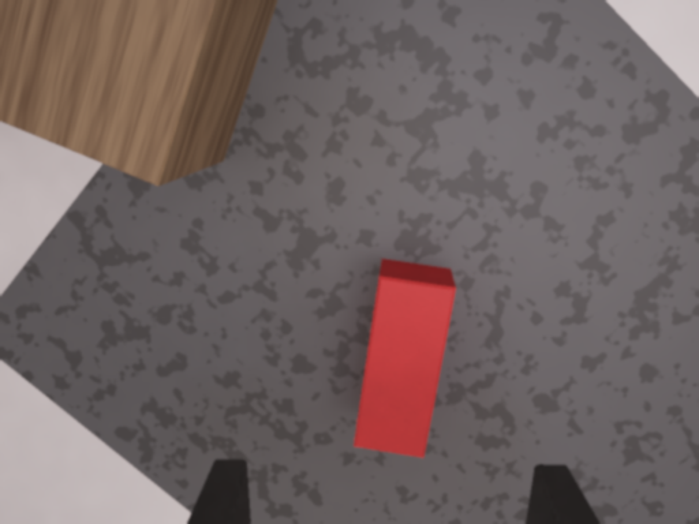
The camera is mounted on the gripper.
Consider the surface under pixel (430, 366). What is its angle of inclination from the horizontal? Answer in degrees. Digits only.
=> 1
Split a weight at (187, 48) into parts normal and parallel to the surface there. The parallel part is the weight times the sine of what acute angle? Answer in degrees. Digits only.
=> 0
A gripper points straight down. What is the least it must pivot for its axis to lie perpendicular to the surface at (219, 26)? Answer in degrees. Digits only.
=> 90
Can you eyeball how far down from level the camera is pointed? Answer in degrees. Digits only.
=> 74
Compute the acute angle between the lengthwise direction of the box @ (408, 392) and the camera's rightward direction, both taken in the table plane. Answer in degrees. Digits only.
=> 83
